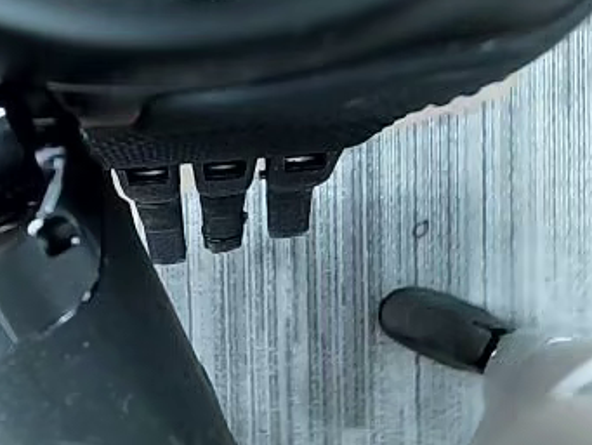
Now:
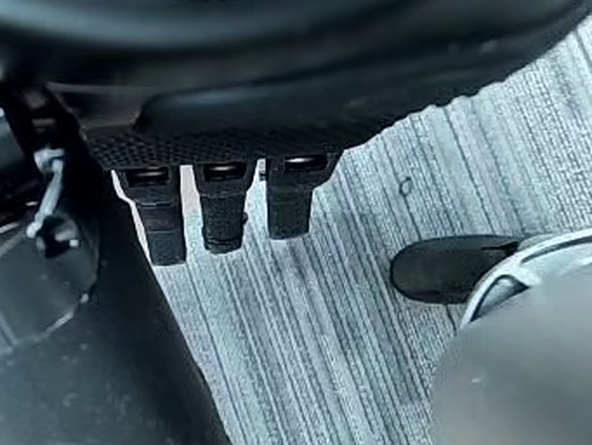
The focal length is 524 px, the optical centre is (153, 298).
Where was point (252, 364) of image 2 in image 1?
[221, 352]
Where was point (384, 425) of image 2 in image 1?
[324, 440]
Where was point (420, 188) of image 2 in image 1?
[436, 234]
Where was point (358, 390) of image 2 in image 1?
[311, 402]
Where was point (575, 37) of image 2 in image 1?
out of view
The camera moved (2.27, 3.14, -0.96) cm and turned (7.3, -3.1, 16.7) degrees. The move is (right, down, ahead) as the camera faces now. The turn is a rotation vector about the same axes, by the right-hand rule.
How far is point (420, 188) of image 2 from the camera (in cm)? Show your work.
Same point in image 1: (436, 234)
Lens distortion: small
Without the rotation = (436, 234) rotated by (-7.3, 3.1, -16.7) degrees = (447, 216)
Parallax in y = 216 - 188 = 28 px
Pixels from centre = 216 - 298 = -82 px
Depth = (focal length * move down - pixels from centre * move ahead) / parallax = (524 * 3.14 - (-82) * (-0.96)) / 28 = (1645.36 - 78.72) / 28 = 1566.64 / 28 = 56.0 cm
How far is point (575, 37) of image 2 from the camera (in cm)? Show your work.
Same point in image 1: out of view, so can't triangulate
Depth by eye ≈ 50.2 cm
